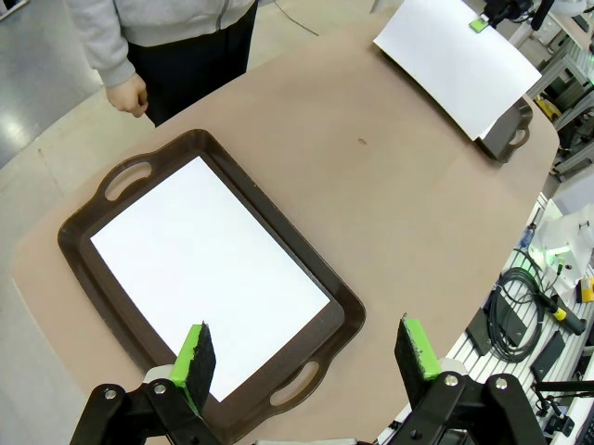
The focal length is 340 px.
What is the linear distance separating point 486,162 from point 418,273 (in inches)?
12.28

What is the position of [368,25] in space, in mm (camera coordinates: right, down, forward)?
(168, -478, 685)

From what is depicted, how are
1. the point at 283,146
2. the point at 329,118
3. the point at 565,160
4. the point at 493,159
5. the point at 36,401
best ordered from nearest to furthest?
1. the point at 283,146
2. the point at 329,118
3. the point at 493,159
4. the point at 36,401
5. the point at 565,160

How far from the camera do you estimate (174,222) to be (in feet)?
1.521

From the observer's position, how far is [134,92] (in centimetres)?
57.9

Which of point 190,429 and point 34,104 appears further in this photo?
point 34,104

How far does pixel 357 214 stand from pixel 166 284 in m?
0.308

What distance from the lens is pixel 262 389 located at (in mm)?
419

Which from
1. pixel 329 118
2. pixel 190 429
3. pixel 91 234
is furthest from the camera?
pixel 329 118

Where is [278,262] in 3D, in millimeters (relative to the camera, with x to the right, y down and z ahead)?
(-26, 51, 475)

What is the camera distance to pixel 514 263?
29.03 inches

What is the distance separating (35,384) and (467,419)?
5.369 feet

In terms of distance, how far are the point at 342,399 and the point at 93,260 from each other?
0.414 meters

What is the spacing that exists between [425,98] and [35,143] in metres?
1.750

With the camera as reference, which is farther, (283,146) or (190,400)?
(283,146)

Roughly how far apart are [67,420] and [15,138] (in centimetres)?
142.4

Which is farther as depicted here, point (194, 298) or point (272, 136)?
point (272, 136)

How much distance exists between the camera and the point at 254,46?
5.924ft

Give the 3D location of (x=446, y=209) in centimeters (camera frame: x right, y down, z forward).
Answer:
(27.1, -3.3, 56.6)

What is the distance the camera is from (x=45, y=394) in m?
1.019

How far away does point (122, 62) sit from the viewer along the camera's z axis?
51.4 cm

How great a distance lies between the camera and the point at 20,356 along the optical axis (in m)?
1.038

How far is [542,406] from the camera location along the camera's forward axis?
0.569m
